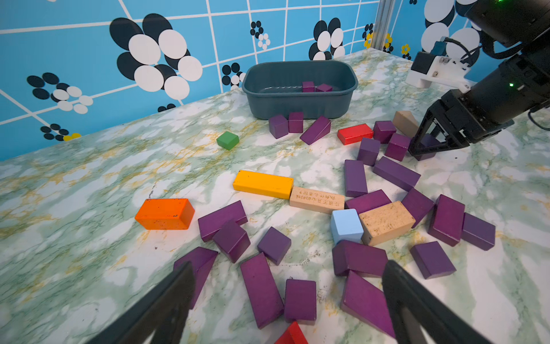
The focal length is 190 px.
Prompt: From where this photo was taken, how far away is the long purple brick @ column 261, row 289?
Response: 20.0 cm

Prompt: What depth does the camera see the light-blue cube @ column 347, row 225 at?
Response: 22.7 cm

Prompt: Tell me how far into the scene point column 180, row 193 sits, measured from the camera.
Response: 30.6 cm

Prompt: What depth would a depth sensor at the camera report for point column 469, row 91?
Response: 25.6 cm

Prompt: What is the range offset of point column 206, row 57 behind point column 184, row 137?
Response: 7.7 cm

